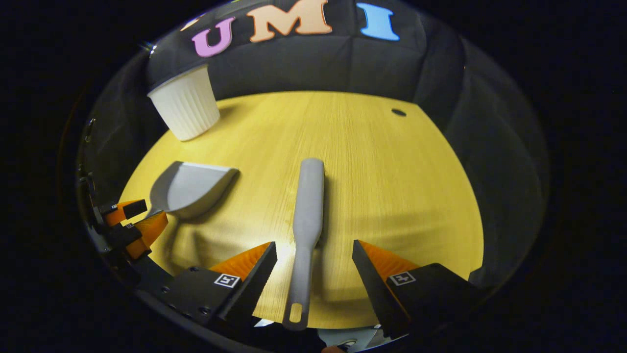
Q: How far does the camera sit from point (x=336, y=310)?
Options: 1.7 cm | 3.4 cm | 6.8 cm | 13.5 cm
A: 13.5 cm
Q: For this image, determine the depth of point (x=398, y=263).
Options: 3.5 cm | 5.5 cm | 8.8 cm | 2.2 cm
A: 8.8 cm
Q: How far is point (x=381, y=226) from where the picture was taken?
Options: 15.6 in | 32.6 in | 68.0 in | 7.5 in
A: 7.5 in
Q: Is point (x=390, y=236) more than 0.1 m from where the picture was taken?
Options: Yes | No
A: Yes
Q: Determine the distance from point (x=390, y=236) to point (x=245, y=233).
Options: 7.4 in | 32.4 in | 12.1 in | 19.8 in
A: 7.4 in
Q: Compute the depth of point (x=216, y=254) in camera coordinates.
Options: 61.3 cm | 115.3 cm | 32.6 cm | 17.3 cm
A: 17.3 cm
